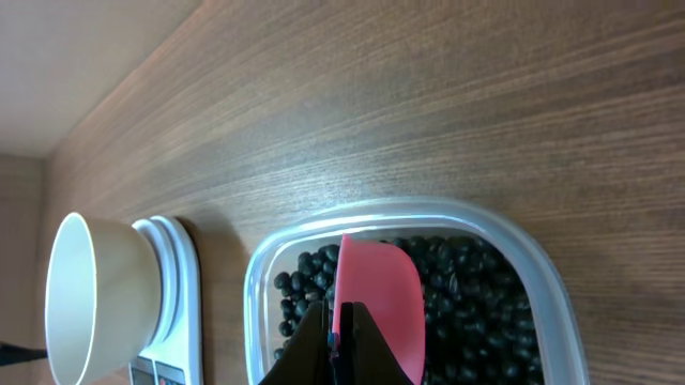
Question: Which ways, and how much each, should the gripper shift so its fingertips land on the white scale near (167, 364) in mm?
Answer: 182 mm to the left, then 245 mm down, then 181 mm forward

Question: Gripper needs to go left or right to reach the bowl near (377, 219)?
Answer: right

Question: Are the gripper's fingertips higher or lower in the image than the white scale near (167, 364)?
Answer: higher

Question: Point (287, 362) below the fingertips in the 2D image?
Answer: yes

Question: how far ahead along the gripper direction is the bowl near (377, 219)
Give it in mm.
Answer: 61 mm

